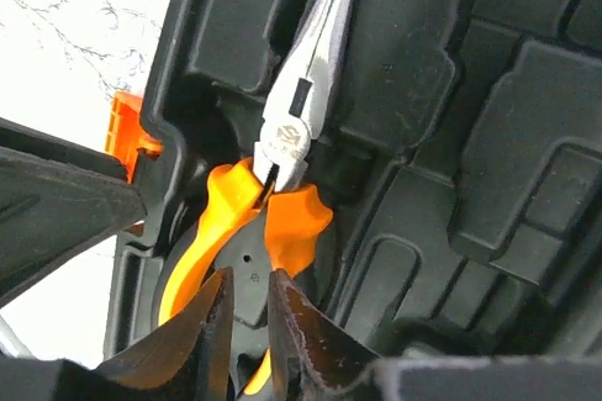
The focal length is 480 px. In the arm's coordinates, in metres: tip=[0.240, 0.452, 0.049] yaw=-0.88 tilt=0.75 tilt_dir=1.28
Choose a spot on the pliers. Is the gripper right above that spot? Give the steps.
Pliers: pixel (265, 179)
Spot straight below the gripper: (274, 259)
Error right in the picture ≈ 0.002 m
Error up in the picture ≈ 0.029 m
Picture right, in the arm's axes = (cos(yaw), sin(yaw)) = (cos(-0.88), sin(-0.88)) = (0.637, -0.771)
Picture up, in the arm's axes = (-sin(yaw), cos(yaw)) = (0.771, 0.637)
Move = error right × picture right + error up × picture up = 0.002 × (0.637, -0.771) + 0.029 × (0.771, 0.637) = (0.024, 0.017) m
Goal = tip + move = (0.240, 0.452) + (0.024, 0.017) = (0.264, 0.469) m
Length of the move = √(0.024² + 0.017²) = 0.029 m
Lined up (within 0.02 m)? 0.029 ≥ 0.02, so no
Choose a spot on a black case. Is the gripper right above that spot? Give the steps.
Black case: pixel (476, 158)
Spot straight below the gripper: (274, 259)
Error right in the picture ≈ 0.060 m
Error up in the picture ≈ 0.039 m
Picture right, in the arm's axes = (cos(yaw), sin(yaw)) = (cos(-0.88), sin(-0.88)) = (0.637, -0.771)
Picture up, in the arm's axes = (-sin(yaw), cos(yaw)) = (0.771, 0.637)
Move = error right × picture right + error up × picture up = 0.060 × (0.637, -0.771) + 0.039 × (0.771, 0.637) = (0.068, -0.021) m
Goal = tip + move = (0.240, 0.452) + (0.068, -0.021) = (0.308, 0.431) m
Length of the move = √(0.068² + (-0.021)²) = 0.071 m
Lined up (within 0.02 m)? 0.071 ≥ 0.02, so no
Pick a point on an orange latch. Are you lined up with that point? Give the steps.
Orange latch: pixel (126, 140)
Spot straight below the gripper: (274, 259)
Error right in the picture ≈ -0.073 m
Error up in the picture ≈ 0.036 m
Picture right, in the arm's axes = (cos(yaw), sin(yaw)) = (cos(-0.88), sin(-0.88)) = (0.637, -0.771)
Picture up, in the arm's axes = (-sin(yaw), cos(yaw)) = (0.771, 0.637)
Move = error right × picture right + error up × picture up = -0.073 × (0.637, -0.771) + 0.036 × (0.771, 0.637) = (-0.019, 0.079) m
Goal = tip + move = (0.240, 0.452) + (-0.019, 0.079) = (0.221, 0.531) m
Length of the move = √((-0.019)² + 0.079²) = 0.081 m
Lined up (within 0.02 m)? 0.081 ≥ 0.02, so no
